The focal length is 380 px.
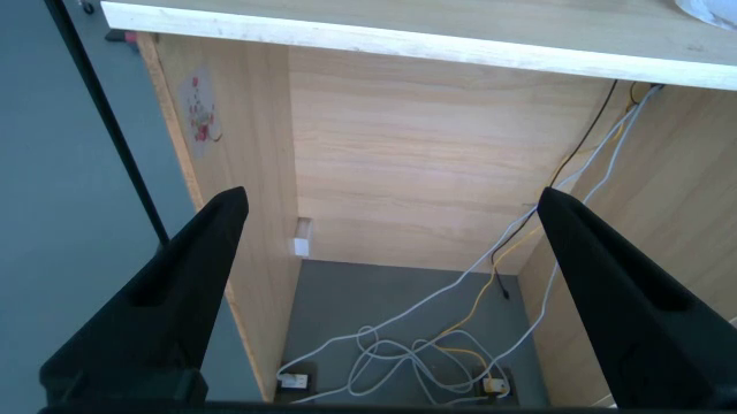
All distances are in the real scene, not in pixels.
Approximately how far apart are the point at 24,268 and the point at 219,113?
1.175 meters

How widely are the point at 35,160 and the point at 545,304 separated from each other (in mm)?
1819

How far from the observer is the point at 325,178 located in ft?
3.460

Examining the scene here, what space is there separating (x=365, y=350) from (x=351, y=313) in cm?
12.0

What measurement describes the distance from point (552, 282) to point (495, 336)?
23.7 cm

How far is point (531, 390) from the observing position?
44.25 inches

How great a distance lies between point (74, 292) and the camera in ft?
3.868

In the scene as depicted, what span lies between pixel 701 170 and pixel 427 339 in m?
0.776

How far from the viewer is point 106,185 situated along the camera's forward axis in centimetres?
139.6

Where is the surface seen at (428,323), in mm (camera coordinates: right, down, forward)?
(183, 301, 1218)

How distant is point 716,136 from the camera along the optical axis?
67.2 centimetres

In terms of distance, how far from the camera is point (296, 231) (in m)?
1.131

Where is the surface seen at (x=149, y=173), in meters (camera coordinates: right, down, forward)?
(-0.810, -0.197, 1.441)

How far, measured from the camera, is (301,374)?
43.19 inches

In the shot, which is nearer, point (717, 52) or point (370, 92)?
point (717, 52)

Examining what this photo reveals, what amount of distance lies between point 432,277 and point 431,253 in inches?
3.51

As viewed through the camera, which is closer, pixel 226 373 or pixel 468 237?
pixel 226 373

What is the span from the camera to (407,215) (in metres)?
1.152

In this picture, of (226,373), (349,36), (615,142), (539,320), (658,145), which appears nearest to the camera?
(349,36)

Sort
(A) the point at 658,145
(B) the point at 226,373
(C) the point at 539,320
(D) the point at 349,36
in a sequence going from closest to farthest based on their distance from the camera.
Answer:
(D) the point at 349,36
(A) the point at 658,145
(B) the point at 226,373
(C) the point at 539,320

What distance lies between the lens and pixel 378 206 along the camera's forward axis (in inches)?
44.43

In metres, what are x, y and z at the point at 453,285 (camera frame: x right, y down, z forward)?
(0.275, 0.197, 1.299)
